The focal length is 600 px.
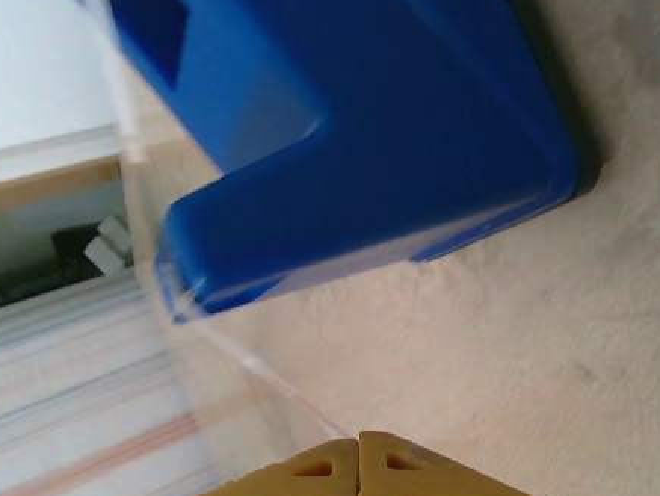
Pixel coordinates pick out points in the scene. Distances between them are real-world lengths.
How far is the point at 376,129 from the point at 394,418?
0.488 ft

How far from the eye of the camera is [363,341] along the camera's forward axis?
0.215 meters

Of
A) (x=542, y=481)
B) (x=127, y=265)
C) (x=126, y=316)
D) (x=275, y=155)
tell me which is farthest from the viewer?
(x=127, y=265)

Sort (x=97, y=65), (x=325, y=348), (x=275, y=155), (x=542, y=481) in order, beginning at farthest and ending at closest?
(x=97, y=65) → (x=325, y=348) → (x=542, y=481) → (x=275, y=155)

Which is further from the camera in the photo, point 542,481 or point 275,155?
point 542,481

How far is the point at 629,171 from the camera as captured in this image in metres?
0.093

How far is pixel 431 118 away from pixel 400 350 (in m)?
0.114

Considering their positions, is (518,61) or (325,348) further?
(325,348)

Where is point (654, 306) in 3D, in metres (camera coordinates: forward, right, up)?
(0.097, 0.054, -0.010)

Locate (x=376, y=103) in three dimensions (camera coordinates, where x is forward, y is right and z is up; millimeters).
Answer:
(86, 7, 21)

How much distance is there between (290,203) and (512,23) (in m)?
0.046

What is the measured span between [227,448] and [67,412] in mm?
352

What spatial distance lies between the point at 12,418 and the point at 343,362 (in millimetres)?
802

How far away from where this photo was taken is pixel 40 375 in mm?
899

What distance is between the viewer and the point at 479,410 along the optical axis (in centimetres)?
15.7

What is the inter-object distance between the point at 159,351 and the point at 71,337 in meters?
0.131

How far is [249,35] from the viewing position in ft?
0.281

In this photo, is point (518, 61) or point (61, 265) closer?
point (518, 61)

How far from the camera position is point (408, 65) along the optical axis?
87 millimetres

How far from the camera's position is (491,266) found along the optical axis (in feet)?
0.437

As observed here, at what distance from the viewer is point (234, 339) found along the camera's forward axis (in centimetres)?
42.1

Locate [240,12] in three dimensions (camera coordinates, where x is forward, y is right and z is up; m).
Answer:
(0.085, -0.013, 0.033)

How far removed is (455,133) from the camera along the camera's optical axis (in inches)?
3.47
